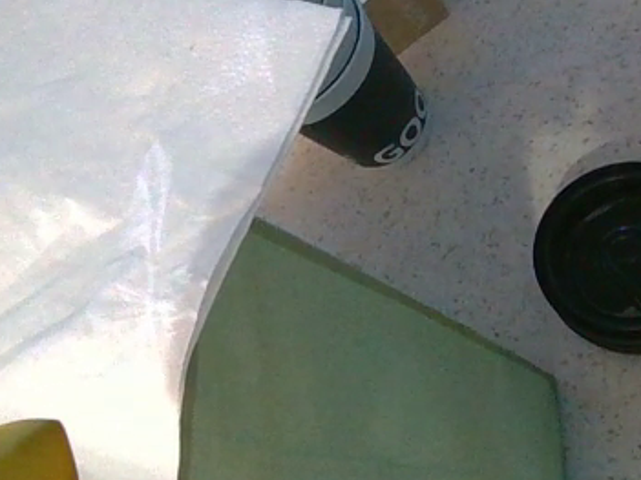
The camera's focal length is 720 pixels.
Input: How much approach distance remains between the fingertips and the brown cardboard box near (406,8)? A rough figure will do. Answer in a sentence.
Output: The approach depth from the fingertips to the brown cardboard box near (406,8) is about 43 centimeters.
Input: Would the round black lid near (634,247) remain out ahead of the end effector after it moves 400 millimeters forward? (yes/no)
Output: No
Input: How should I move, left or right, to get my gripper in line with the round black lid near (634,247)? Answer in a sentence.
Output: The round black lid near (634,247) is positioned to the gripper's right.
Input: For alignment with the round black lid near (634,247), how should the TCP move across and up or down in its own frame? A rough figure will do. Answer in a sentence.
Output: The alignment correction needed for the round black lid near (634,247) in the gripper frame is 11 centimeters right and 11 centimeters down.
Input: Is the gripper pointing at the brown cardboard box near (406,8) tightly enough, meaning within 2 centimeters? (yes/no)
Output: No
